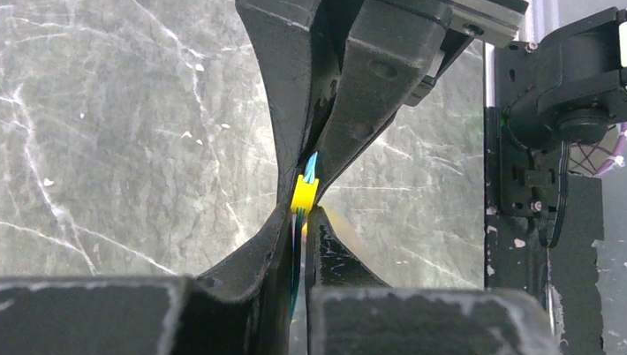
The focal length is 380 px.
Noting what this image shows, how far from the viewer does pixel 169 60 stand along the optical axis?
0.423 meters

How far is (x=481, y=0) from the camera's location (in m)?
0.096

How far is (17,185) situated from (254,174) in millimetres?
244

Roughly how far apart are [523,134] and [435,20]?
34.0 cm

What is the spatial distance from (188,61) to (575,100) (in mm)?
372

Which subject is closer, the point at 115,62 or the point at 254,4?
the point at 254,4

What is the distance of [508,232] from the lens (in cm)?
38.8

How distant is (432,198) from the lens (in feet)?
1.296

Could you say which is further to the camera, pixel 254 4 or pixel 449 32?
pixel 449 32

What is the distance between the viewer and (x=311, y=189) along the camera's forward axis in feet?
0.468

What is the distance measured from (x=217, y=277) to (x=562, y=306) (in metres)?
0.407

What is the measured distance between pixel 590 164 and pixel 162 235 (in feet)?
1.493

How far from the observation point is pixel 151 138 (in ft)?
1.325

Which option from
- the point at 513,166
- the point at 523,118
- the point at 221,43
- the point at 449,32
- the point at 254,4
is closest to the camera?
the point at 254,4

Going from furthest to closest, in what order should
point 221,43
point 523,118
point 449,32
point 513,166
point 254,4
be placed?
point 221,43 → point 513,166 → point 523,118 → point 449,32 → point 254,4

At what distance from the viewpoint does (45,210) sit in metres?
0.387

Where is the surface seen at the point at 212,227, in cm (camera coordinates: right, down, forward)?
(-10.1, 5.0, 38.6)

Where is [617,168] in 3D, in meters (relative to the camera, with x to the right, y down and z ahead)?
(0.328, -0.010, 0.402)

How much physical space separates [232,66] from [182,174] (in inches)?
5.16

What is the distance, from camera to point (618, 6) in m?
0.449

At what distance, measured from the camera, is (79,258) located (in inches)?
14.86

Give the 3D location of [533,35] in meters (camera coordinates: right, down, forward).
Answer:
(0.259, -0.166, 0.436)
